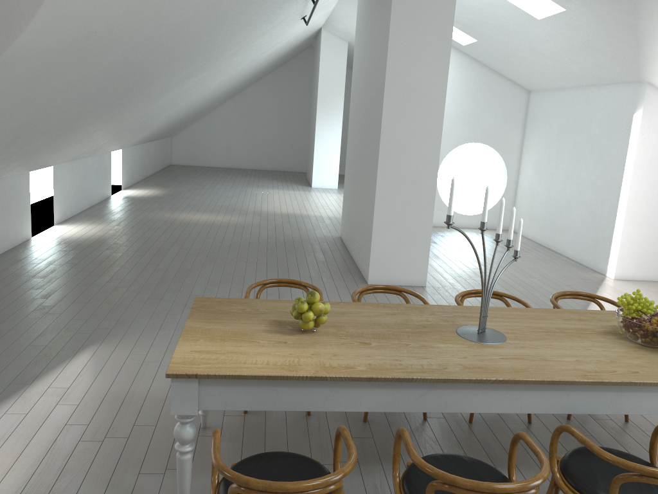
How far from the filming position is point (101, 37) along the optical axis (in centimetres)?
405

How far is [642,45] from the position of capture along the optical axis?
6.32 meters

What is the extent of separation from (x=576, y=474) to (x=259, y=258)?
551 centimetres

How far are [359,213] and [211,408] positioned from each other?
17.2 ft

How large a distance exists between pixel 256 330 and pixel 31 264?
477cm

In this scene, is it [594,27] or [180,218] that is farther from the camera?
[180,218]

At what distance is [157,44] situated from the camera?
5.30 m

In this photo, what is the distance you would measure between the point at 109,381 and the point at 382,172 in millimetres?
3701

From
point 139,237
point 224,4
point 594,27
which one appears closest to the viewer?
point 224,4

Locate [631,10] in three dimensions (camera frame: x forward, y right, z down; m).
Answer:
(5.69, 3.03, -2.19)

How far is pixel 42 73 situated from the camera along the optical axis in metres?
4.00

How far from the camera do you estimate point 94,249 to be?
7414 mm

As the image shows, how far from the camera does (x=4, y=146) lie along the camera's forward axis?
17.7 feet

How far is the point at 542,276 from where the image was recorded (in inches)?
301

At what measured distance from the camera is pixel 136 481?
115 inches

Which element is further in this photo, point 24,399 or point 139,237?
point 139,237

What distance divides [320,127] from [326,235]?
6.48m

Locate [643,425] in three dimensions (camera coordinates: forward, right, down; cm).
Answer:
(385, 213, 132)

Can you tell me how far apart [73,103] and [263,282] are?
114 inches

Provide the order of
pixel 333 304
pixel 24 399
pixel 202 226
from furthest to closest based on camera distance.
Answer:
pixel 202 226, pixel 24 399, pixel 333 304

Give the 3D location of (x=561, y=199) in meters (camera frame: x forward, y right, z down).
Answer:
(9.20, 3.76, -0.49)

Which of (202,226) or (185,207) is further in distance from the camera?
(185,207)

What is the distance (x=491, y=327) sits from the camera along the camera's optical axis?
3194mm
